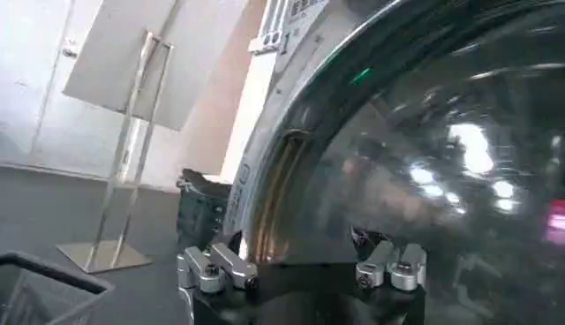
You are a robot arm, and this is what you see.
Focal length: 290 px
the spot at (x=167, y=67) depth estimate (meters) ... 1.38
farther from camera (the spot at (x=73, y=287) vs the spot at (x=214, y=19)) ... spot at (x=214, y=19)
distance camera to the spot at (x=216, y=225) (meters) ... 1.95
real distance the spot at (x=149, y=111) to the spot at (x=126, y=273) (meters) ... 0.77
